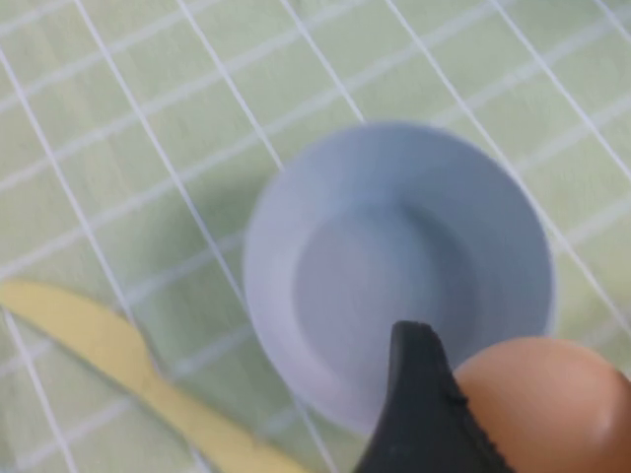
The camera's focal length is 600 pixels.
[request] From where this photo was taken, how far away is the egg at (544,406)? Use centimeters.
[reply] 12.0 cm
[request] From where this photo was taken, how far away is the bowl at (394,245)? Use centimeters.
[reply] 29.1 cm
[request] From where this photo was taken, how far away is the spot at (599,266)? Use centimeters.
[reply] 28.6 cm
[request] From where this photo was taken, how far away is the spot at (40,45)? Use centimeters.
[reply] 33.7 cm
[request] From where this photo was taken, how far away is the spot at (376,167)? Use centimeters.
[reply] 28.2 cm
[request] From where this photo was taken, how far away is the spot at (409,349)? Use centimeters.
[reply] 10.1 cm
